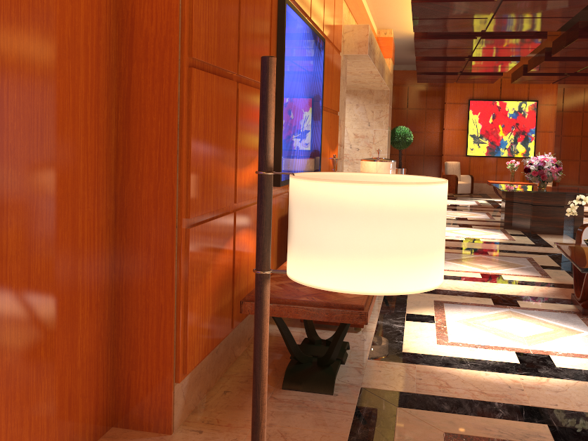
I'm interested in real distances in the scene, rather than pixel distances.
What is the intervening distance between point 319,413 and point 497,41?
29.2ft

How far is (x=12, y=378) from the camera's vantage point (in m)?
2.41

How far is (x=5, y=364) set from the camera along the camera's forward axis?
2.36 metres

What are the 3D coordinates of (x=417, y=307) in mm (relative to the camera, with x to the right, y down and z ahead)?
(1132, 791, 5767)

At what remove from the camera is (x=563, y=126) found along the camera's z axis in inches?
806

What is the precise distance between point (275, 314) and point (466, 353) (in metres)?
1.74

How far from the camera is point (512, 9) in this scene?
8.04 meters

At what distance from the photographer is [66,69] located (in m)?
2.60

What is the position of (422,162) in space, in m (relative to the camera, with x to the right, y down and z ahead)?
(4.46, -2.01, 21.55)

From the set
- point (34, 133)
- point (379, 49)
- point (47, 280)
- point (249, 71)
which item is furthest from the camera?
point (379, 49)

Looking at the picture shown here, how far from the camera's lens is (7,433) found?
2.41 meters

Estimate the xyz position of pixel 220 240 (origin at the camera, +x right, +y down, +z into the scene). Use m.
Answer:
(-0.43, 0.12, 3.63)

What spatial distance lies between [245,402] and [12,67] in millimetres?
2228

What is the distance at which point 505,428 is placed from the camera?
3.40m

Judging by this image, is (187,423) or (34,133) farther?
(187,423)

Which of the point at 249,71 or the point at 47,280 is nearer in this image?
the point at 47,280

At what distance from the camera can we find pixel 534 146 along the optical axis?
18.6 meters

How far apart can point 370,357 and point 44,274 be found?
99.1 inches

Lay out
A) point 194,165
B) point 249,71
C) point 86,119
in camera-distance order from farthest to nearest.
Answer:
point 249,71
point 194,165
point 86,119

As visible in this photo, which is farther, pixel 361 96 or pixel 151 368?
pixel 361 96

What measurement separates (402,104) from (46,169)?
19.9 meters

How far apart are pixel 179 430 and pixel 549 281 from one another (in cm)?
512

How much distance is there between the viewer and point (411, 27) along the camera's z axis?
14.2 m
